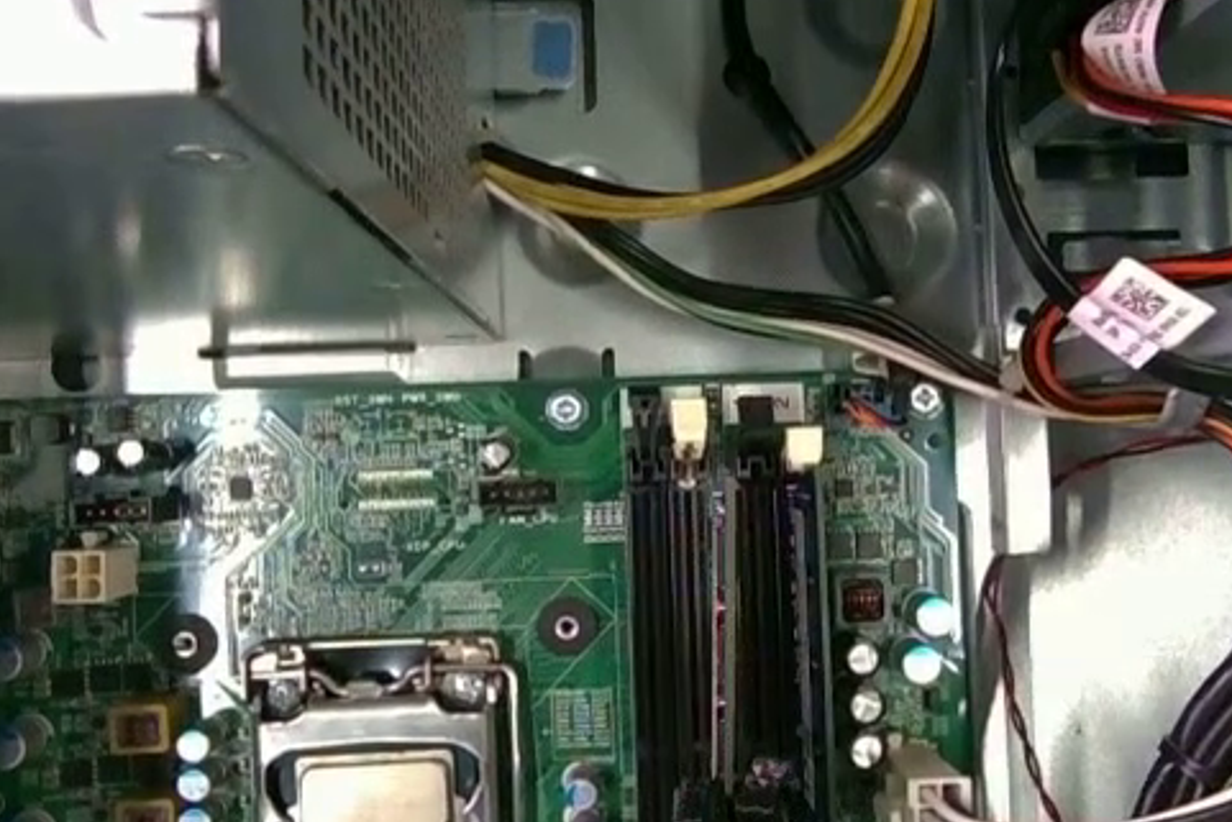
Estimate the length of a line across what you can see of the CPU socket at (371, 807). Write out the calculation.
Real size ≈ 5.0 cm
Edges: (256, 815), (520, 799)
Apparent size = √((520 − 256)² + (815 − 799)²) = 264 px
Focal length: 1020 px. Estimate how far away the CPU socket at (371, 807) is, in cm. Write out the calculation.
Distance from the camera = focal length × real size / apparent size = 1020 × 5.0 / 264 = 19.3 cm
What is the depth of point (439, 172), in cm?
14.5
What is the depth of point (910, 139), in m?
0.219
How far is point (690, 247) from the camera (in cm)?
21.6
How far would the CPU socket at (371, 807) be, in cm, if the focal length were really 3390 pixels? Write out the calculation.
Distance from the camera = focal length × real size / apparent size = 3390 × 5.0 / 264 = 64.2 cm
